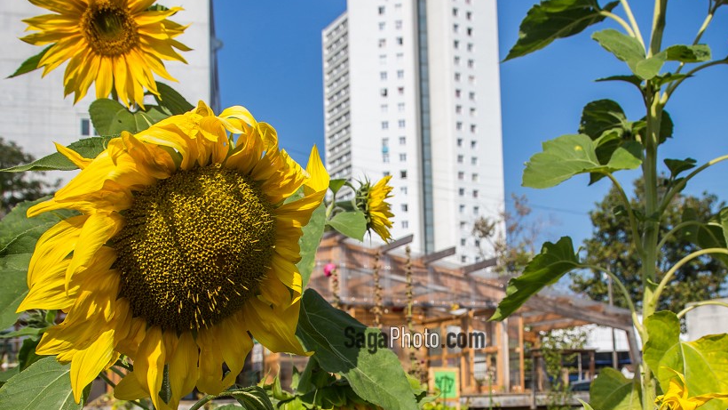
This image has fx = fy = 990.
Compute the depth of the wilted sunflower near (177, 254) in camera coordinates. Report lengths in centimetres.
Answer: 90.0
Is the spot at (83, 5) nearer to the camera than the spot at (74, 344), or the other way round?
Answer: spot at (74, 344)
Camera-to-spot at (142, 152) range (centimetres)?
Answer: 87.5
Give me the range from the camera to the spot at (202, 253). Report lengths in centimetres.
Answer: 90.5
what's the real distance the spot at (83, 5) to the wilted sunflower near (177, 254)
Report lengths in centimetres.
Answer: 64.7
